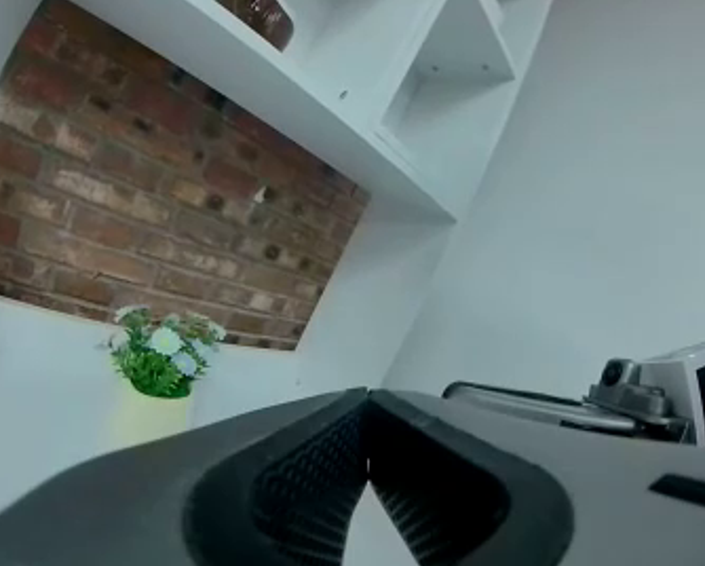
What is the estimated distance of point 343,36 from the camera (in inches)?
16.50

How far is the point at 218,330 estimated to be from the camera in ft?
1.688

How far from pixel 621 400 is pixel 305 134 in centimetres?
50.9

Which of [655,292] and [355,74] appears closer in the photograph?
[355,74]

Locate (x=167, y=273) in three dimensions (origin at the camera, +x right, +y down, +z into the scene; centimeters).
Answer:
(-36.3, -1.2, 58.5)

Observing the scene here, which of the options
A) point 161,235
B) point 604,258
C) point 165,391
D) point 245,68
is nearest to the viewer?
point 245,68

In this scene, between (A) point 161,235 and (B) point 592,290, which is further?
(B) point 592,290

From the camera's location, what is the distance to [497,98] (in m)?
0.535

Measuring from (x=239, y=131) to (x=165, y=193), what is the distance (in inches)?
7.07

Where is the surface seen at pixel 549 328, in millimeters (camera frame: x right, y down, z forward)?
(480, 122, 705)

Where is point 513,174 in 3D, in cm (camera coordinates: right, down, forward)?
(47.7, -31.4, 83.3)

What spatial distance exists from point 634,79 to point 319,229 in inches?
40.12

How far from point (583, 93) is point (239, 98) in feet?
3.151

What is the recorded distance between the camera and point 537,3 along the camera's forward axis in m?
0.499

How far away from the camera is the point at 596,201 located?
670mm

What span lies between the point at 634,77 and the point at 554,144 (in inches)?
13.48

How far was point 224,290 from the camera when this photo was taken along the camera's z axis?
68.5cm

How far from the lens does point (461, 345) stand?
84.8 cm

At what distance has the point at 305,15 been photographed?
44.5cm

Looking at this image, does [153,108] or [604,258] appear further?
[604,258]

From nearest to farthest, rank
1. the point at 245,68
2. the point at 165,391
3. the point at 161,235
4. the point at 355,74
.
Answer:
the point at 245,68 → the point at 355,74 → the point at 165,391 → the point at 161,235

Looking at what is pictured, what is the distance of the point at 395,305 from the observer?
2.028 feet

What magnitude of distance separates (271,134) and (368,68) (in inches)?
11.65
